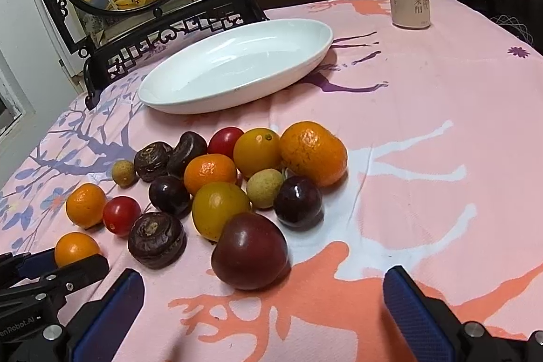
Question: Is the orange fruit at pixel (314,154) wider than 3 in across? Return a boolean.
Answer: false

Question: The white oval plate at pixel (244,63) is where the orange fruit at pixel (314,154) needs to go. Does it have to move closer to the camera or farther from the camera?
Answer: farther

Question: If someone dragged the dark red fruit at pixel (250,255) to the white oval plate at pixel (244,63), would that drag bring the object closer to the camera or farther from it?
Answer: farther

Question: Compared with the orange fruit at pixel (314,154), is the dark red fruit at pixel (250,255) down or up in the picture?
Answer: down

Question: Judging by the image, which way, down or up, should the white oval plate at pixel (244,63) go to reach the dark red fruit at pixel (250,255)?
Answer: down

